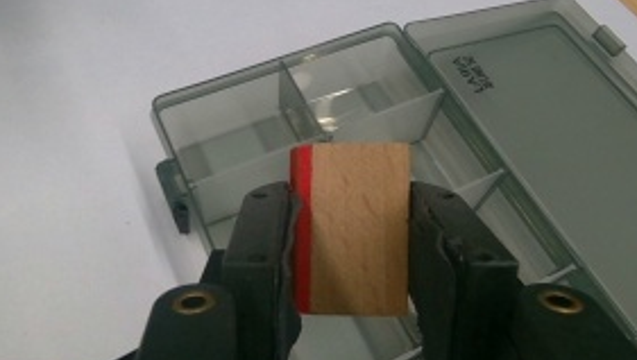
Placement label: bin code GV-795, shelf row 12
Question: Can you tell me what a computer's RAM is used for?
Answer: RAM temporarily holds the data and programs a computer is currently using.

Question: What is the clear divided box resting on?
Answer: The divided box is resting on a plain white surface.

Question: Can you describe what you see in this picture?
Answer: A dark gripper holds a light wooden block with a red edge above an open, see-through plastic box with compartments, on a white surface.

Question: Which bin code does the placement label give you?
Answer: GV-795

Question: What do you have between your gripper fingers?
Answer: I'm holding a wooden block with a red stripe along one side.

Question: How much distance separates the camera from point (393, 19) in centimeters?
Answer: 31.5 cm

